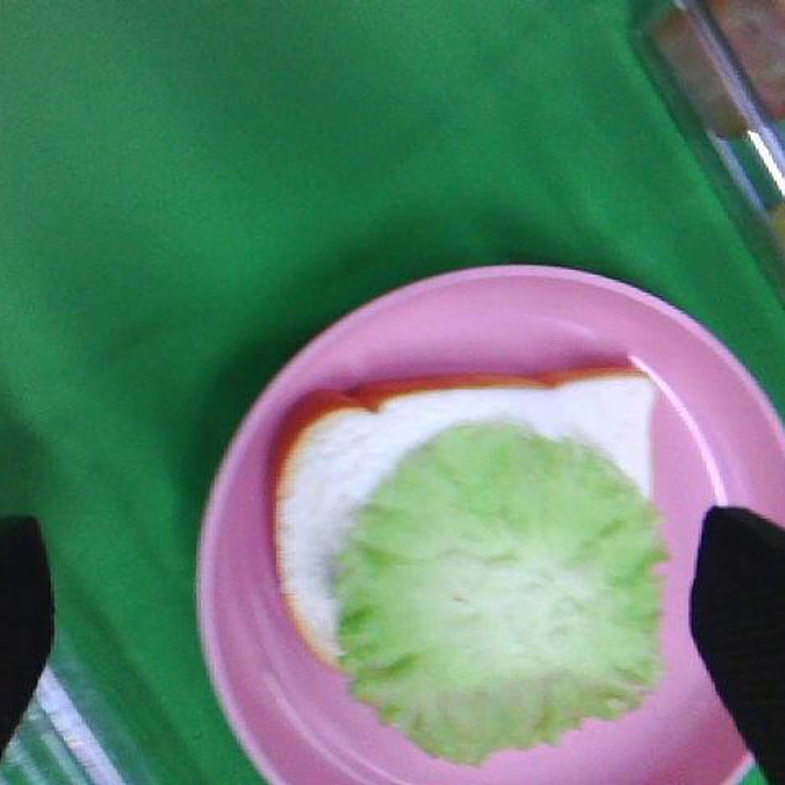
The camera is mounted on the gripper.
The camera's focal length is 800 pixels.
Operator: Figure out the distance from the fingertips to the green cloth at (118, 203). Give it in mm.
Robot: roughly 188 mm
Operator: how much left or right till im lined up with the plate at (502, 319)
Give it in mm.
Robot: right: 48 mm
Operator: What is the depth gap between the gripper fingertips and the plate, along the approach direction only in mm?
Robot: roughly 161 mm
